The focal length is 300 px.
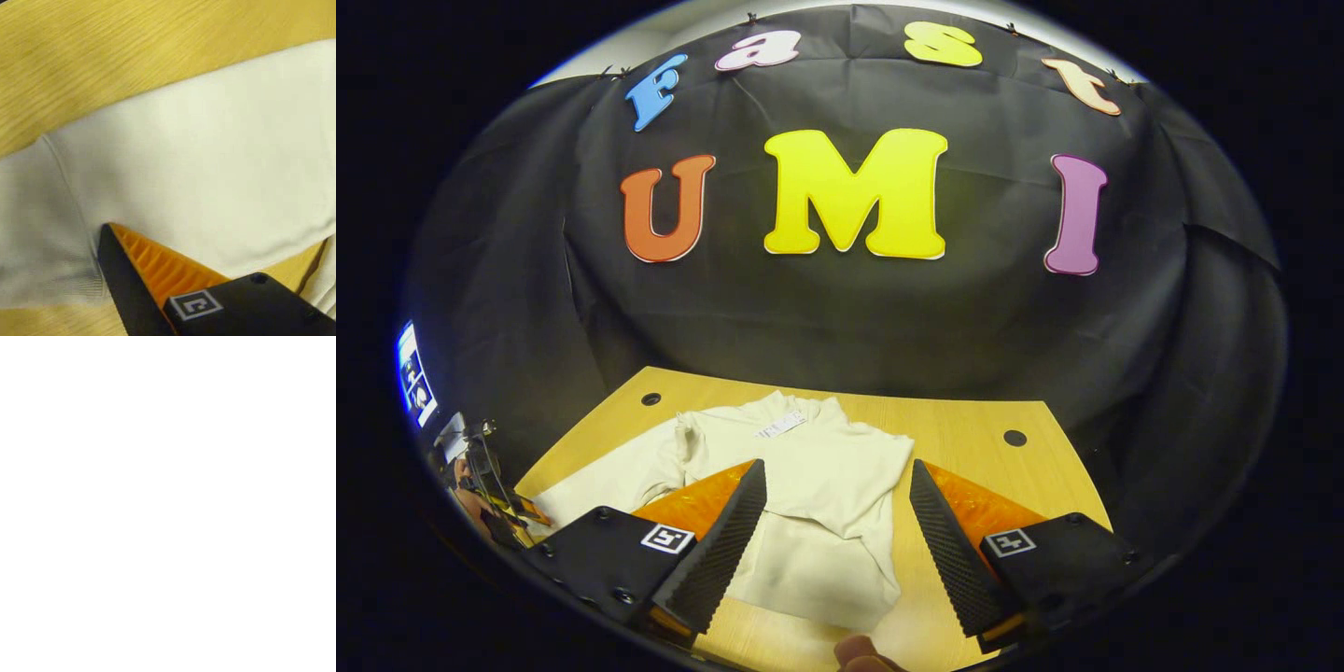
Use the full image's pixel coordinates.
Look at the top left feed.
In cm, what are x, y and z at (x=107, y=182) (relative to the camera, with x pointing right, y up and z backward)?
(-3.1, -0.9, -15.0)

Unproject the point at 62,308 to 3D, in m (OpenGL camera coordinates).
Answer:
(-0.046, -0.090, -0.137)

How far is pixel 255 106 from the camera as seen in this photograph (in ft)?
0.665

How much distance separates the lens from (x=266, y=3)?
0.251 metres

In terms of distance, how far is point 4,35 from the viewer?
13.4cm

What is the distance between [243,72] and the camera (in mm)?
203

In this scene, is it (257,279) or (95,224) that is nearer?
(257,279)

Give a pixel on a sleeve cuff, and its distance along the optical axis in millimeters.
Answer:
(29,244), 131 millimeters

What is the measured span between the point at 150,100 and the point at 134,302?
120 millimetres

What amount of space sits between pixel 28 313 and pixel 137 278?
0.240 ft

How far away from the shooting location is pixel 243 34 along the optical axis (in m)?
0.218

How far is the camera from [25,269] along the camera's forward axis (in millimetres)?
129

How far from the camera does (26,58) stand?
138mm

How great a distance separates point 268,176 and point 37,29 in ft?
0.615

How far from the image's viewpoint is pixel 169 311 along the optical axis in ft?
0.277

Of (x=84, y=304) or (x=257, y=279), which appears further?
(x=84, y=304)

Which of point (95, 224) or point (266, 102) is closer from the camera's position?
point (95, 224)

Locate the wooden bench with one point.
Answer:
[6, 62]

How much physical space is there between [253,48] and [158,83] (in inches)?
4.17
